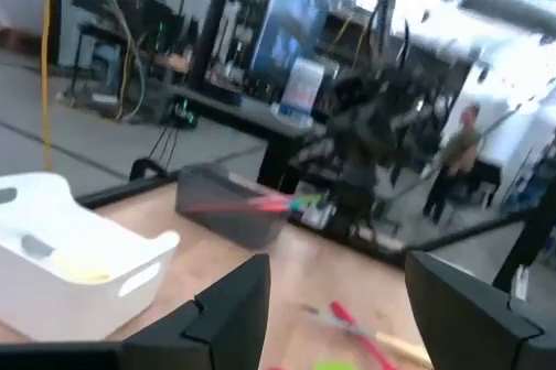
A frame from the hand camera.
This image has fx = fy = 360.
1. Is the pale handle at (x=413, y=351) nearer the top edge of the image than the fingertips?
No
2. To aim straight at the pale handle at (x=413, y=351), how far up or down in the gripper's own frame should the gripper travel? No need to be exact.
Down 29 centimeters
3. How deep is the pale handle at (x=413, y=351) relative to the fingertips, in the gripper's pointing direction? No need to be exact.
~27 centimeters
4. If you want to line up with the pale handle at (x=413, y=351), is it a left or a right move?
Right
